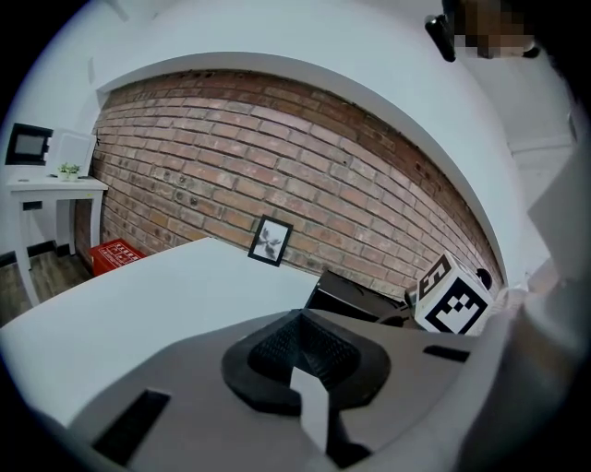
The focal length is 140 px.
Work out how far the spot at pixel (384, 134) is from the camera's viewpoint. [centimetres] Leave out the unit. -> 45
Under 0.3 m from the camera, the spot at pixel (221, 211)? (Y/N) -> N
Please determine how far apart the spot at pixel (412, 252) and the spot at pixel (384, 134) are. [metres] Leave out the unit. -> 0.55
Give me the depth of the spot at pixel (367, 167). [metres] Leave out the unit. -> 0.47
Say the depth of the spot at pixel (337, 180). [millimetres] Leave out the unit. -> 476
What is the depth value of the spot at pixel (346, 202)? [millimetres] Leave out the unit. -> 491
